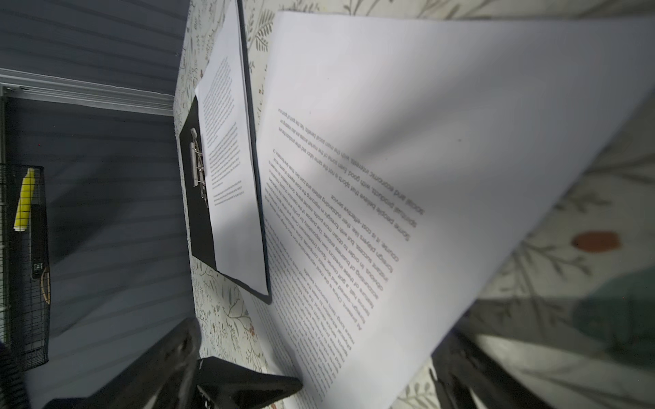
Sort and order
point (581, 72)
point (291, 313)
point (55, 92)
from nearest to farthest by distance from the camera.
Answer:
1. point (581, 72)
2. point (291, 313)
3. point (55, 92)

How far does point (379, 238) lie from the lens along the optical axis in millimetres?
118

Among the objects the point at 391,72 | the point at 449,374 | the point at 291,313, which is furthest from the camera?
the point at 291,313

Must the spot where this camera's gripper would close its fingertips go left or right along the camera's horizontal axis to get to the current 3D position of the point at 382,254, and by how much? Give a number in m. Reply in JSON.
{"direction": "right", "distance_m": 0.035}

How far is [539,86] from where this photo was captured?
6.7cm

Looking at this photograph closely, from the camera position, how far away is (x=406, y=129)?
10.2 cm

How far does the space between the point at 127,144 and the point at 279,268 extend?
0.739 meters

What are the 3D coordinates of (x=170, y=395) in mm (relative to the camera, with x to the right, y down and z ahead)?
(-49, 62, 78)

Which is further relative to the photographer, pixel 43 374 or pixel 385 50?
pixel 43 374

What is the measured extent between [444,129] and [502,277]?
0.054 m

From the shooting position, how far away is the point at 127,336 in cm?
61.4

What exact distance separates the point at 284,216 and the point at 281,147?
0.181 feet

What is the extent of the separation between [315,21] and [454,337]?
0.565 ft

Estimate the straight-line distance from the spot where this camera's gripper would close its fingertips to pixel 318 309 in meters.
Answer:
0.077

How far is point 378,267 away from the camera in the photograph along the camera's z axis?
12.0 cm

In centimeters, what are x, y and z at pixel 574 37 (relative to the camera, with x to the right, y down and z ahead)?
(6.9, -4.0, 6.1)

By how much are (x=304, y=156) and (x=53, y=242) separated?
762 millimetres

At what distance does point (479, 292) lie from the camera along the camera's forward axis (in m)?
0.084

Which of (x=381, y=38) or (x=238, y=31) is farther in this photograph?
(x=238, y=31)

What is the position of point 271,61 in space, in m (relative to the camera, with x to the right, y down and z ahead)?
(-0.038, -0.110, 0.195)

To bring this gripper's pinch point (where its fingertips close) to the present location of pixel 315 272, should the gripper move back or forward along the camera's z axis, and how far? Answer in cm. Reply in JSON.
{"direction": "forward", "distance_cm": 7.3}

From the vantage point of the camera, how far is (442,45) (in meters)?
0.087

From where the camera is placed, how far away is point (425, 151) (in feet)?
0.313

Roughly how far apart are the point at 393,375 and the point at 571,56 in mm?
136

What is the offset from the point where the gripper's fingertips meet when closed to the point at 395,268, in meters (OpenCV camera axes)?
(0.040, -0.019, 0.017)

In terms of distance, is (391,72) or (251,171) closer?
(391,72)

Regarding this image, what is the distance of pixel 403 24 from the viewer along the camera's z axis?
9.9 cm
